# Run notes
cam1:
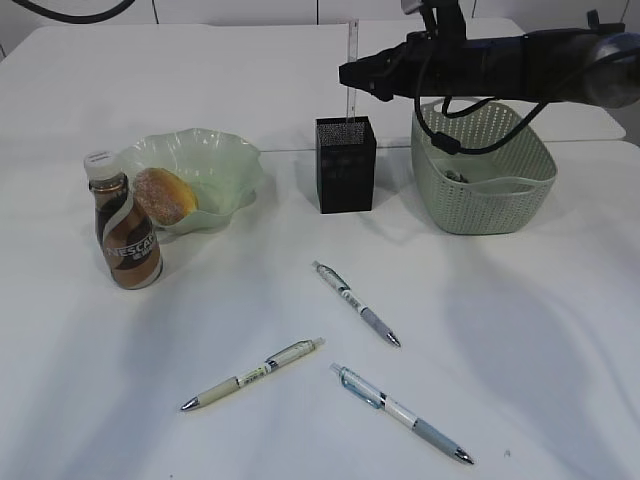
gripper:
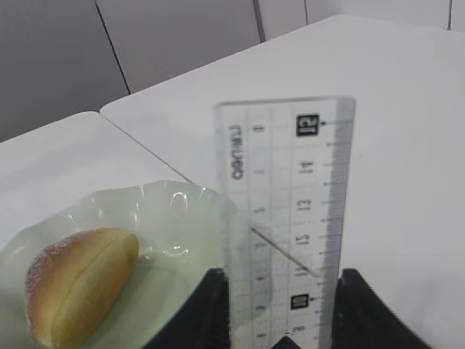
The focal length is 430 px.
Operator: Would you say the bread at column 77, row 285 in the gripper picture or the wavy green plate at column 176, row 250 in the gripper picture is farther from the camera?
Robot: The wavy green plate.
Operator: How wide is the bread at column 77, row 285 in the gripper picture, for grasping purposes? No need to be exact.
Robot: 69 mm.
